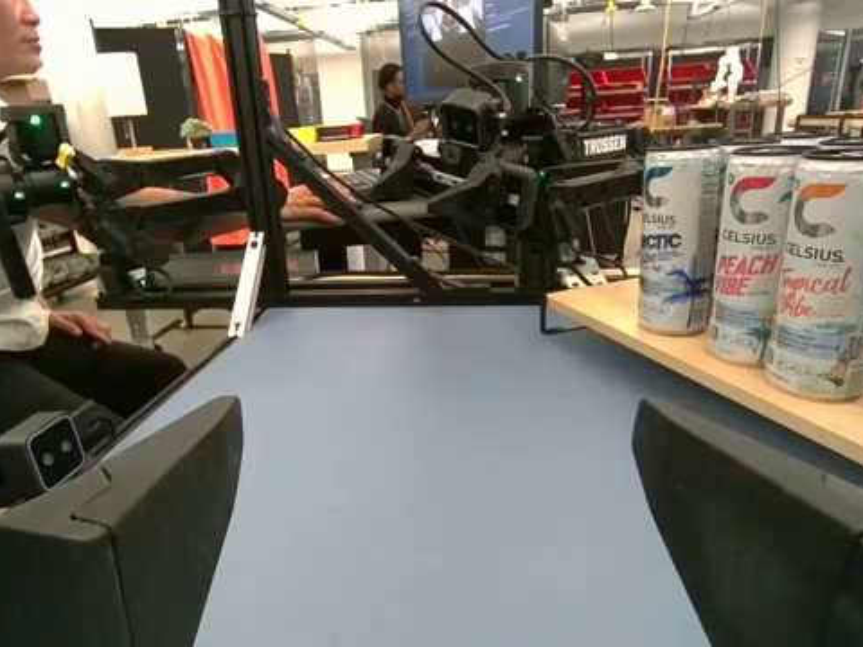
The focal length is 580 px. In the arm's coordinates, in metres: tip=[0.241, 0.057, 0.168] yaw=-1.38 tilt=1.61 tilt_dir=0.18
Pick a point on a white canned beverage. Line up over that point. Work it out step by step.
White canned beverage: pixel (682, 169)
Going straight down, the gripper lands: below the image
Offset right in the image ≈ 0.226 m
Offset up in the image ≈ 0.388 m
Image right, in the arm's axes = (cos(yaw), sin(yaw)) = (cos(-1.38), sin(-1.38)) = (0.190, -0.982)
Image up, in the arm's axes = (-sin(yaw), cos(yaw)) = (0.982, 0.190)
Move = offset right × image right + offset up × image up = 0.226 × (0.190, -0.982) + 0.388 × (0.982, 0.190) = (0.424, -0.148) m
New position = tip + move = (0.241, 0.057) + (0.424, -0.148) = (0.665, -0.091) m
Length of the move = √(0.424² + (-0.148)²) = 0.449 m
Lined up already (within 0.02 m)? 0.449 ≥ 0.02, so no
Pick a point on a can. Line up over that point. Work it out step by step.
Can: pixel (854, 180)
Going straight down, the gripper lands: below the image
Offset right in the image ≈ 0.257 m
Offset up in the image ≈ 0.243 m
Image right, in the arm's axes = (cos(yaw), sin(yaw)) = (cos(-1.38), sin(-1.38)) = (0.190, -0.982)
Image up, in the arm's axes = (-sin(yaw), cos(yaw)) = (0.982, 0.190)
Move = offset right × image right + offset up × image up = 0.257 × (0.190, -0.982) + 0.243 × (0.982, 0.190) = (0.287, -0.206) m
New position = tip + move = (0.241, 0.057) + (0.287, -0.206) = (0.528, -0.149) m
Length of the move = √(0.287² + (-0.206)²) = 0.353 m
Lined up already (within 0.02 m)? 0.353 ≥ 0.02, so no
